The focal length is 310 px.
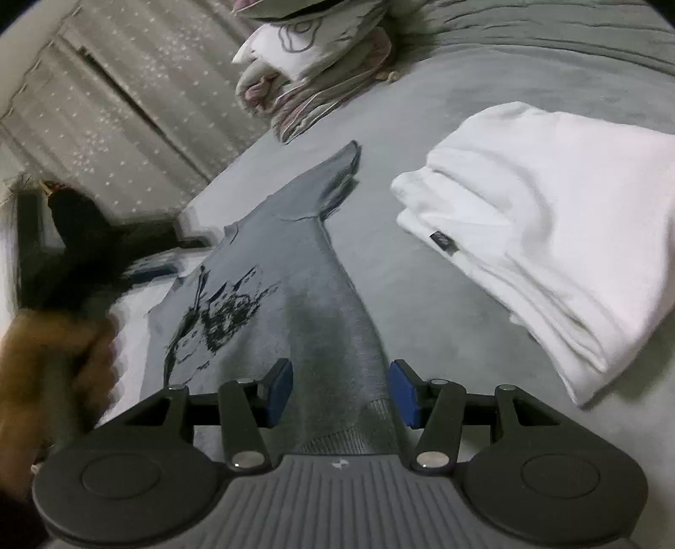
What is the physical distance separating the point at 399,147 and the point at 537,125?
0.214m

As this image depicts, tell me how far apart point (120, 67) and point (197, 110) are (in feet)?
2.812

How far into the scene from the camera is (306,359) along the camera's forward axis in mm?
253

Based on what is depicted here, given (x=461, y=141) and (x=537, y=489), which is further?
(x=461, y=141)

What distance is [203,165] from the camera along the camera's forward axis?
7.446 ft

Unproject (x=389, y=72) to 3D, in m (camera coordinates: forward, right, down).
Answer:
(0.684, 0.133, -0.595)

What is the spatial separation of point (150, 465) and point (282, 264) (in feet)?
1.110

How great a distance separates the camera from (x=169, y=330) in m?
0.503

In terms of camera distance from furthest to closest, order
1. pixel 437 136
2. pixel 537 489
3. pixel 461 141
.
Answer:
pixel 437 136 > pixel 461 141 > pixel 537 489

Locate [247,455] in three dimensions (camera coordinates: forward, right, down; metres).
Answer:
(0.057, -0.019, 0.034)

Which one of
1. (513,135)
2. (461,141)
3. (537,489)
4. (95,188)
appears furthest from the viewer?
(95,188)

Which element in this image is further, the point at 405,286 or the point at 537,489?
the point at 405,286

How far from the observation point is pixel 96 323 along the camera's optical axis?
0.466 feet

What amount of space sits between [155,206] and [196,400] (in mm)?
2870

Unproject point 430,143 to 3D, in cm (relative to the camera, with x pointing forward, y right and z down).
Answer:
(34.2, 11.1, -18.5)

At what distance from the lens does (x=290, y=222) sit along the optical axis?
440mm

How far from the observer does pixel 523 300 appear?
13.5 centimetres

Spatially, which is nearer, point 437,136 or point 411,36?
point 437,136

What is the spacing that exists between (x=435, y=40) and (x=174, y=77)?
2214 mm

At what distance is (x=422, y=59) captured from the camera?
610 millimetres

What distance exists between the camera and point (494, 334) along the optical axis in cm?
16.9

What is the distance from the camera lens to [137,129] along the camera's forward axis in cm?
191.1

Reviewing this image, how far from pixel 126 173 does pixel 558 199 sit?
2.923 metres
